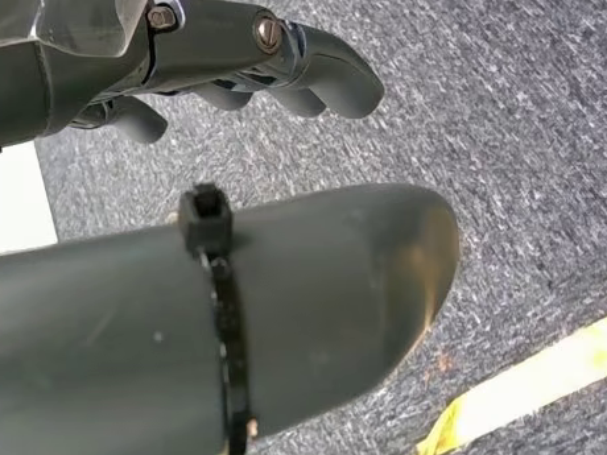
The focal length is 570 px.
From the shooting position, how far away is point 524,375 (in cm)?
57.3

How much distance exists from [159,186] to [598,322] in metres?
0.717

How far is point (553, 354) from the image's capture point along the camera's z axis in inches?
21.99

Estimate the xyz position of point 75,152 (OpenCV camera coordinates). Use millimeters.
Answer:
(-511, -170, 1228)

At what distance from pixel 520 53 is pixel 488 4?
69 millimetres

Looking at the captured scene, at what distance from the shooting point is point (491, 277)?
0.603 m

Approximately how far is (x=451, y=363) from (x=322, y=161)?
0.300m

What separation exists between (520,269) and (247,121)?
1.488 feet

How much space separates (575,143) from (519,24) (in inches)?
5.45

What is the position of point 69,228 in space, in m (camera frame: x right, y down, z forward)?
(-0.530, 0.002, 1.230)

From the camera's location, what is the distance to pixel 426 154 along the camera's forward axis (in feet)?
2.174

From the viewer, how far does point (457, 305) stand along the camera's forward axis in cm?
62.4

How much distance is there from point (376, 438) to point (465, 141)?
0.351m

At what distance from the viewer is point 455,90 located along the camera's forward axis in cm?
64.5

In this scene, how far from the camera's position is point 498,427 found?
58.4cm

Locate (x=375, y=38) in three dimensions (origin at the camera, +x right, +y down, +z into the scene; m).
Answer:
(0.085, -0.230, 0.720)

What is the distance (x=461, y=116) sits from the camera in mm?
640

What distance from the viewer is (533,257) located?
578 millimetres
